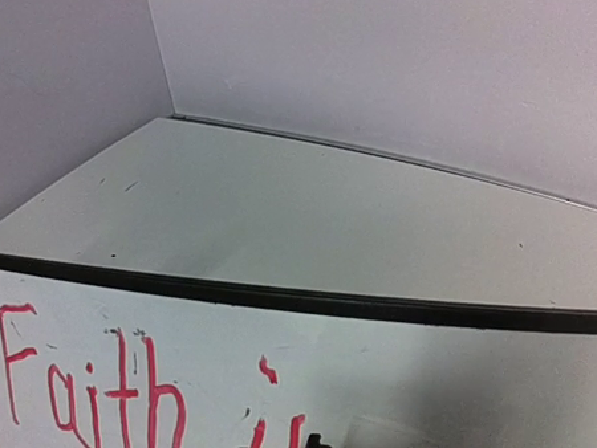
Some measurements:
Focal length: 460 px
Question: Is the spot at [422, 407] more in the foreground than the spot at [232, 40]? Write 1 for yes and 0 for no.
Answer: 1

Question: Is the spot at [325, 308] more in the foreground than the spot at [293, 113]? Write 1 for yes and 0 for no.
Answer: 1

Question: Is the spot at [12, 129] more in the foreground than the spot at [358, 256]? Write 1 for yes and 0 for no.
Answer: 0

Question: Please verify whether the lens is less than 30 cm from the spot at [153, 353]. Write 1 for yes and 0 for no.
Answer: 1

